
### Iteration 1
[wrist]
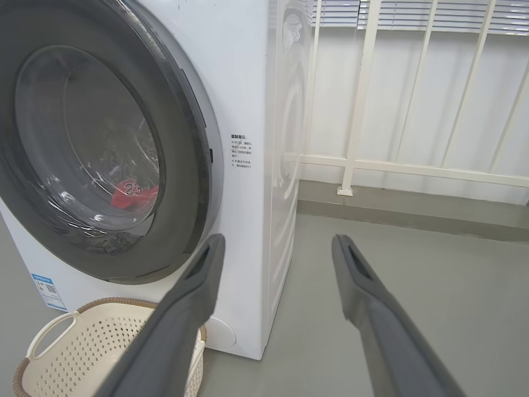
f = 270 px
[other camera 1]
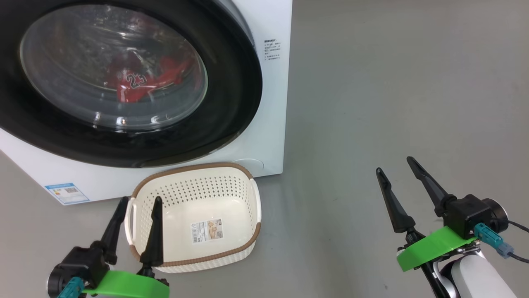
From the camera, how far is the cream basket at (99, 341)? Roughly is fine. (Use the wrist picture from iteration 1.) about 60cm

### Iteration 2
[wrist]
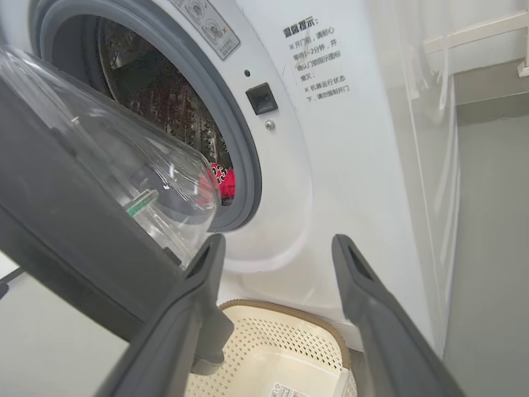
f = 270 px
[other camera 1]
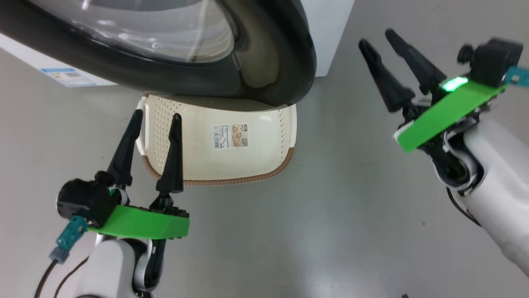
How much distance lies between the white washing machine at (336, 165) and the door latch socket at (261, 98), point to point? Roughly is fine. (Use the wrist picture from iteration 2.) about 9cm
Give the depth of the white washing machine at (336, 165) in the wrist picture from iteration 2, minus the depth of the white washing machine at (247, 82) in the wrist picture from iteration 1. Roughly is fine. -15cm
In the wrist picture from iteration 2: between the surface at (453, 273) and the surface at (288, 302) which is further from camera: the surface at (453, 273)
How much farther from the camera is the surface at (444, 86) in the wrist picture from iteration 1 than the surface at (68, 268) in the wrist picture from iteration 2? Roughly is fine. 107cm
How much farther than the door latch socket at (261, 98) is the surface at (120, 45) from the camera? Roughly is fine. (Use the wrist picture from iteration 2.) about 23cm
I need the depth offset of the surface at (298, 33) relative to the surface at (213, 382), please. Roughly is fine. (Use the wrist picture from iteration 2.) about -34cm
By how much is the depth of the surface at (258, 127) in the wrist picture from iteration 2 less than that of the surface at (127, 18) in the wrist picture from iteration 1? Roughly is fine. 6cm
